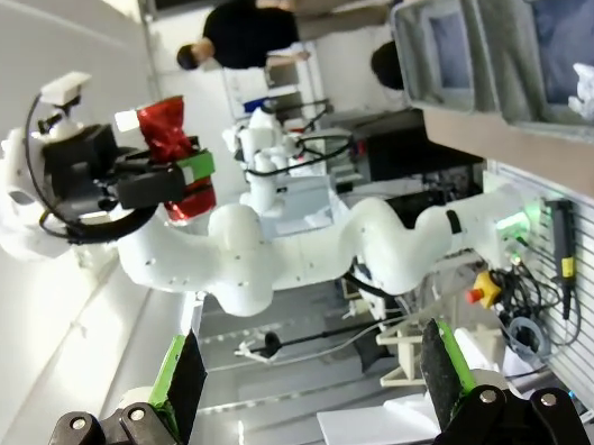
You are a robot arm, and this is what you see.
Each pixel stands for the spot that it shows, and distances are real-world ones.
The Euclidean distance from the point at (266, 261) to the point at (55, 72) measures 303 cm.
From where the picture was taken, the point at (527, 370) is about 105 cm away.
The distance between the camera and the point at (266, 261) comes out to 77 cm.
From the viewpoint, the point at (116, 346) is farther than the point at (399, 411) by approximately 172 cm.
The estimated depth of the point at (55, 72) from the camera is 276 cm.
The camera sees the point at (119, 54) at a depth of 433 cm.
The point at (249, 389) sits 410 cm from the camera.
